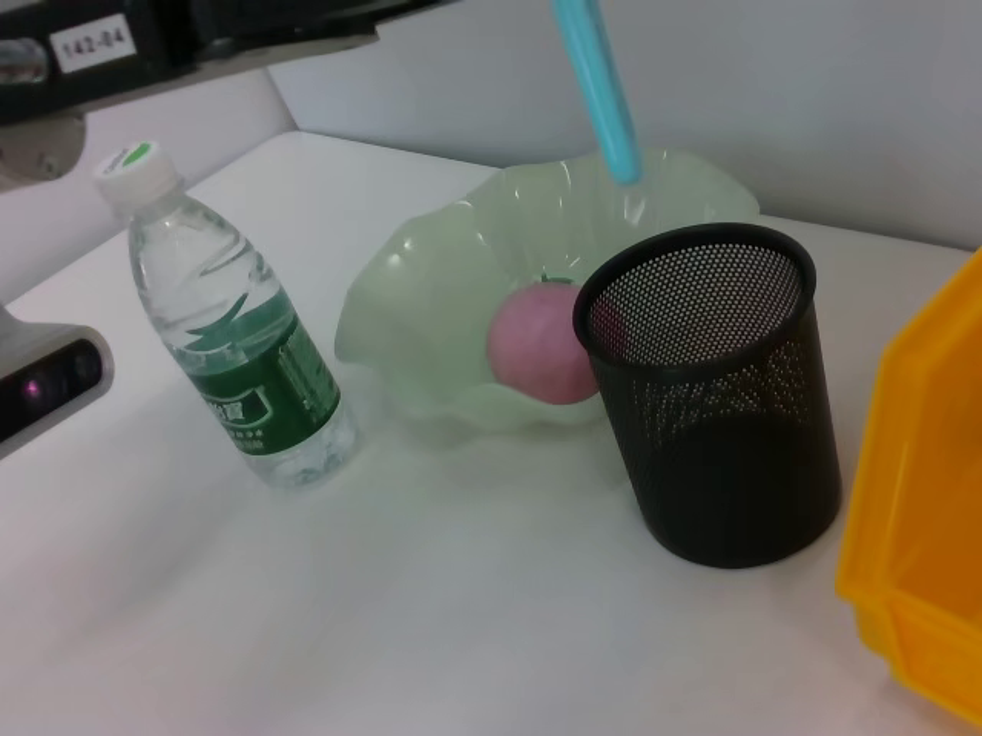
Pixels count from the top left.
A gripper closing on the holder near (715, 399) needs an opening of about 7.5cm.
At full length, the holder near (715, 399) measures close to 12.9cm.
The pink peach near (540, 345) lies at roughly 41.7cm from the camera.
